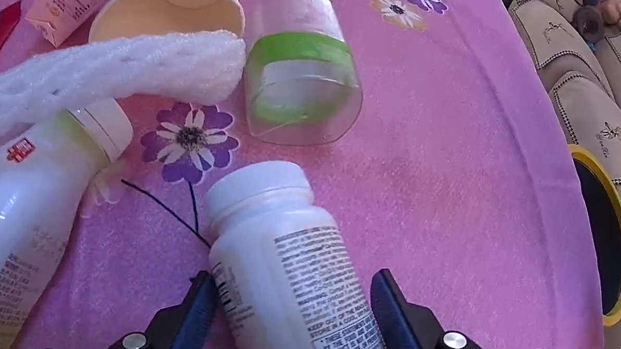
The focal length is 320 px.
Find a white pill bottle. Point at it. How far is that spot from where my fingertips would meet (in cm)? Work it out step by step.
Where the fingertips would meet: at (288, 283), depth ≈ 13.1 cm
White pill bottle: at (293, 299), depth ≈ 8.9 cm
Forward = object depth − fingertip depth = 8.9 − 13.1 = -4.2 cm
Right of the fingertips ≈ 0.1 cm
Down from the fingertips ≈ -0.6 cm
Straight-line distance = √(forward² + right² + down²) = √((-4.2)² + 0.1² + (-0.6)²) = 4.2 cm
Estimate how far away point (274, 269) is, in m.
0.092
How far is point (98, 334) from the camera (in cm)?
10.8
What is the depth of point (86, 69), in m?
0.084
